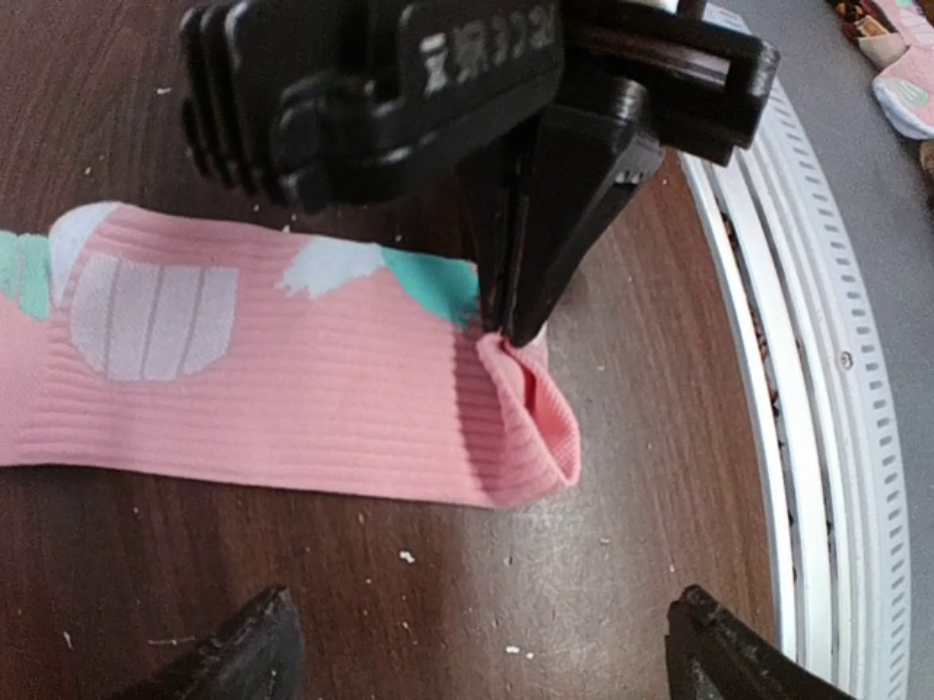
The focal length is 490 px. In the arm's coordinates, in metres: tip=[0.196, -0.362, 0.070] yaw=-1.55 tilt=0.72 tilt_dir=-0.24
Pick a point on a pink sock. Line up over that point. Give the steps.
Pink sock: at (215, 350)
Going straight down, the gripper lands at: (443, 572)
Gap right in the image ~ -0.079 m
Gap up in the image ~ 0.069 m
Image right, in the arm's axes = (cos(yaw), sin(yaw)) = (cos(-1.55), sin(-1.55)) = (0.021, -1.000)
Image up, in the arm's axes = (-sin(yaw), cos(yaw)) = (1.000, 0.021)
Move = gap right * image right + gap up * image up = -0.079 * (0.021, -1.000) + 0.069 * (1.000, 0.021) = (0.067, 0.080) m
Target = tip + move = (0.196, -0.362) + (0.067, 0.080) = (0.263, -0.282) m
Distance to move = sqrt(0.067**2 + 0.080**2) = 0.104 m
Already lined up (within 0.02 m)? 0.104 >= 0.02, so no
